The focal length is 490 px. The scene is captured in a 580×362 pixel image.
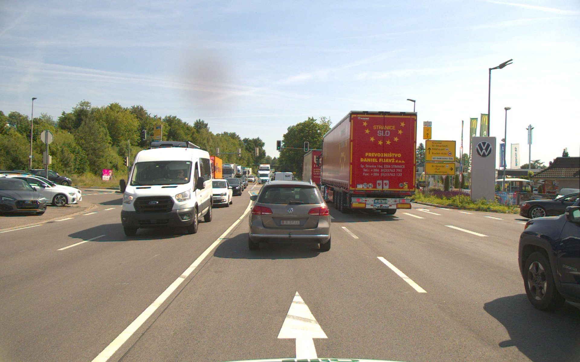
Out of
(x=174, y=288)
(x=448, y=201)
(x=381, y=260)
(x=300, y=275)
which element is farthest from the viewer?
(x=448, y=201)

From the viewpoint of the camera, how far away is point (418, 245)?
11.3m

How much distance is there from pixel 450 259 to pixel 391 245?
1972 millimetres

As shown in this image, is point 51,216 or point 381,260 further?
point 51,216

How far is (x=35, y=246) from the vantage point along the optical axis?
11480 mm

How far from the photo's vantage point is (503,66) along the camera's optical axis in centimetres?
3006

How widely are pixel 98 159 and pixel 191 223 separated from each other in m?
60.1

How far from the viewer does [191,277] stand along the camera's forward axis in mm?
7394

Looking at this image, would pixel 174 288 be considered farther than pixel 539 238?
Yes

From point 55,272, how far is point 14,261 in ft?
6.32

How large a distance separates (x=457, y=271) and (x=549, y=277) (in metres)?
2.55

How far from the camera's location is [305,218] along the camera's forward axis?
9.43 m

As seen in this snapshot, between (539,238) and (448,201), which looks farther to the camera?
(448,201)

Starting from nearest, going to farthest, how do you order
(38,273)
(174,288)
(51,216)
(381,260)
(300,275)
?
1. (174,288)
2. (300,275)
3. (38,273)
4. (381,260)
5. (51,216)

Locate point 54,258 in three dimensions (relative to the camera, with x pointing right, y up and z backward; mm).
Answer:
(-4930, -1567, -10025)

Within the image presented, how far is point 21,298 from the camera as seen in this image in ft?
21.3

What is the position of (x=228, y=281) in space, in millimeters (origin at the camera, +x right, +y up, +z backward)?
(-979, -1456, -7203)

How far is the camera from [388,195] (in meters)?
20.8

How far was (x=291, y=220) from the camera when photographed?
31.0 feet

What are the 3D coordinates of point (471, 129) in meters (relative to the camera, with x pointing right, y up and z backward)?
(20.97, 5.49, -57.98)

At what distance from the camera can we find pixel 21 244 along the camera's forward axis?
12210 millimetres

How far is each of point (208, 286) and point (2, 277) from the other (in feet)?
12.3

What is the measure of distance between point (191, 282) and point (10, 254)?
5717 mm
